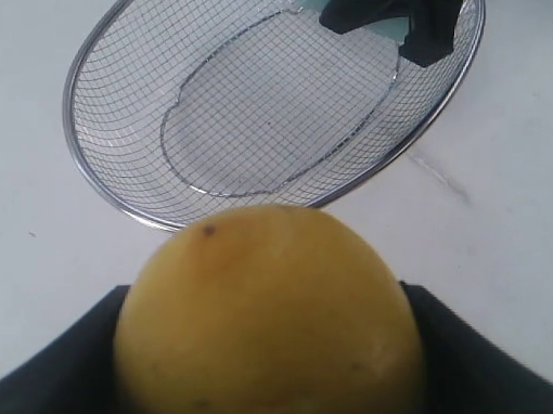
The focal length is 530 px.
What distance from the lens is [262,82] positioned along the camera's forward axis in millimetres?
400

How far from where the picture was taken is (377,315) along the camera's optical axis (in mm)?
92

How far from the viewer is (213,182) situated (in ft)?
1.23

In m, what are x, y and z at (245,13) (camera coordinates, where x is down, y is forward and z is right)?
(-0.150, 0.408, -0.024)

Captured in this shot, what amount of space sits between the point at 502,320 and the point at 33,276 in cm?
30.1

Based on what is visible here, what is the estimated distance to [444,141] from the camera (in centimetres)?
39.2

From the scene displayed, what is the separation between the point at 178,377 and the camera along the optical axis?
84 millimetres

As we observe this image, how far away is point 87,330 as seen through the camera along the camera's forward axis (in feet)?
0.31

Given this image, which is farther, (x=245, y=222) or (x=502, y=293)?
(x=502, y=293)

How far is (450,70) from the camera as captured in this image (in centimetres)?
34.4

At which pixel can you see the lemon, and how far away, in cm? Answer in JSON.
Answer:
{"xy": [269, 335], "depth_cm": 8.5}

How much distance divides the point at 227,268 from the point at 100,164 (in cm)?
26.4

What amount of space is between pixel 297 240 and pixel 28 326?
299 millimetres

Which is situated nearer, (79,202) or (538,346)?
(538,346)

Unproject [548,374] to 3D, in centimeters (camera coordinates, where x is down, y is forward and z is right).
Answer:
(9.8, 32.8, 16.0)

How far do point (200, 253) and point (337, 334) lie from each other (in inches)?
1.08

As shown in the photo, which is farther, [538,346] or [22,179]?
[22,179]

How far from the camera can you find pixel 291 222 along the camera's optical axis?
0.10m
